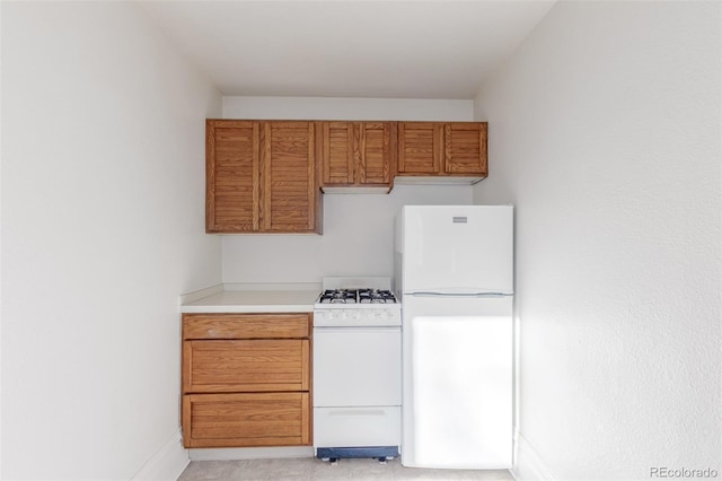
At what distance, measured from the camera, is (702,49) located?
1.04m

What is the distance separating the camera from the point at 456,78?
8.83 ft

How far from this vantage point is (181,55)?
7.50 ft

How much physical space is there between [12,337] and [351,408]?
1.69 metres

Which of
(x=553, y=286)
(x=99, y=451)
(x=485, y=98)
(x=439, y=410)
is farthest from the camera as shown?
(x=485, y=98)

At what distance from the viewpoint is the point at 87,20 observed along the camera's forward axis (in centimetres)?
145

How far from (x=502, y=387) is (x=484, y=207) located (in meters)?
1.05

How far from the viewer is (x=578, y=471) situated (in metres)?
1.63

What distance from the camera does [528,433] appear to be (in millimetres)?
2096

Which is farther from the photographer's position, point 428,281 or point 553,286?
point 428,281

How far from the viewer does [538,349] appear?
6.50 ft

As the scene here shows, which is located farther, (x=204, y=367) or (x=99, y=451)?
(x=204, y=367)

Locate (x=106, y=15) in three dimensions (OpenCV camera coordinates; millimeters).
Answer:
(-1035, -916, 1568)

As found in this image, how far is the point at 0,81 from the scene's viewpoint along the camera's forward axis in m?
1.09

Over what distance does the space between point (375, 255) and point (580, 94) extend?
1.86m

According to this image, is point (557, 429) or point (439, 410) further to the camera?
point (439, 410)

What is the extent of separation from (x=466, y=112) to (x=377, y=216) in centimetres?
111

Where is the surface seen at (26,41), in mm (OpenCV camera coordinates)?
(-1023, -609, 1180)

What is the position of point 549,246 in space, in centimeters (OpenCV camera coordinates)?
(92, 3, 188)

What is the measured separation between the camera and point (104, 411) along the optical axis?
156 cm

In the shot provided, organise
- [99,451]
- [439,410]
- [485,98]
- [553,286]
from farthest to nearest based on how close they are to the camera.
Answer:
[485,98] → [439,410] → [553,286] → [99,451]

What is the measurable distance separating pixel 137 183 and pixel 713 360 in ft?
7.27

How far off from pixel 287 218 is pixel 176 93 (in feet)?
3.29
